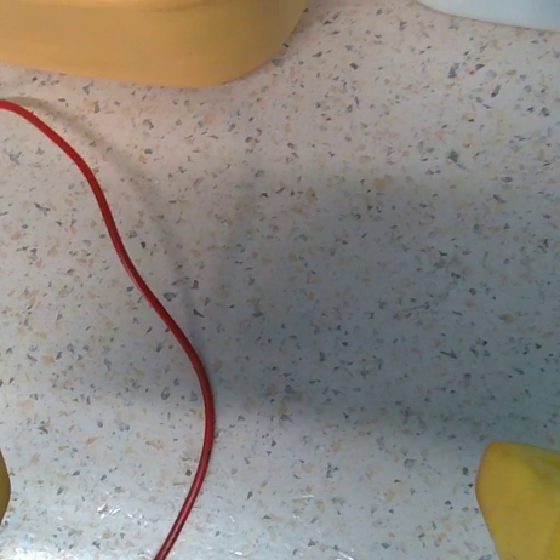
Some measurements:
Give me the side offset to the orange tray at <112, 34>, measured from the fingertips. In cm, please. left: 3.5 cm
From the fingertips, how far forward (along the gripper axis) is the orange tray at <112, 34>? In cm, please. roughly 7.9 cm
